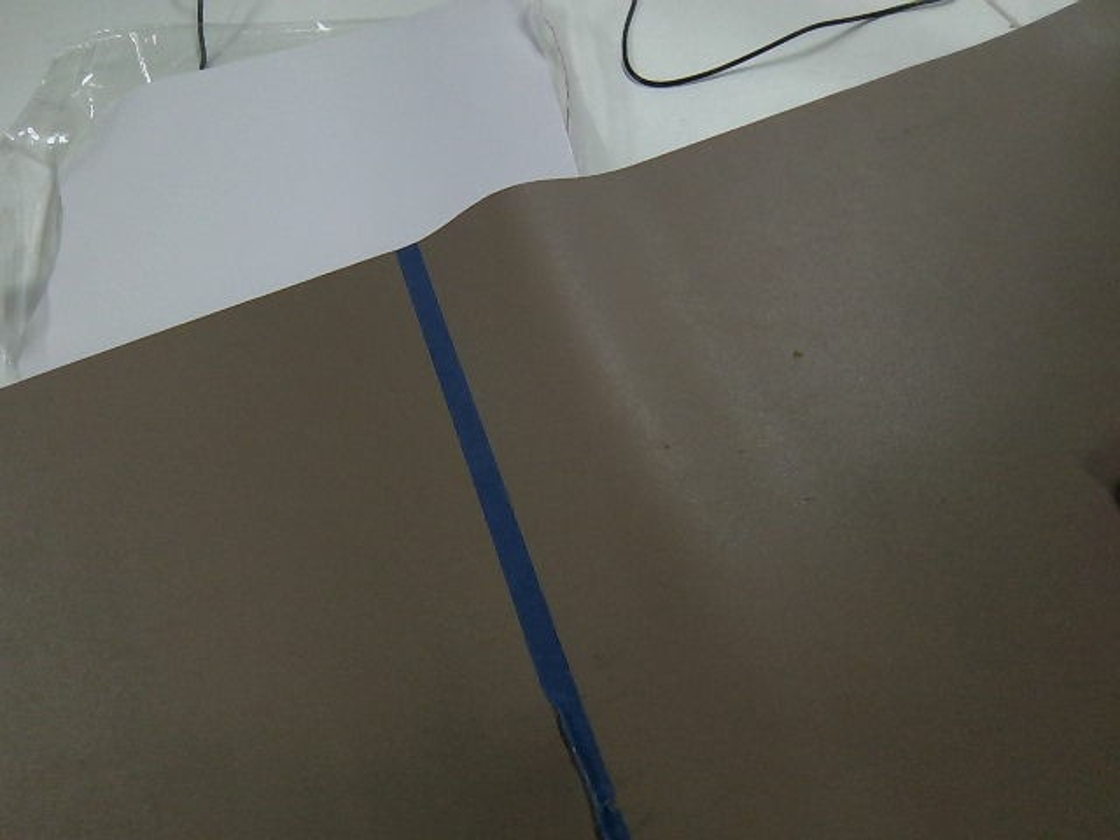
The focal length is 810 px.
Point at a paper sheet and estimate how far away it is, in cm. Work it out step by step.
Position in the image: (247, 179)
Edge pixels: (64, 240), (548, 70)
Size in the image = √((548 − 64)² + (240 − 70)²) = 513 px
Physical size ≈ 32.9 cm
Distance = focal length × physical size / size in the image = 810 × 32.9 / 513 = 51.9 cm
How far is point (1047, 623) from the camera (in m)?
0.24
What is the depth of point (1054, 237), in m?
0.31
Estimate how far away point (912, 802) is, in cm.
22.1
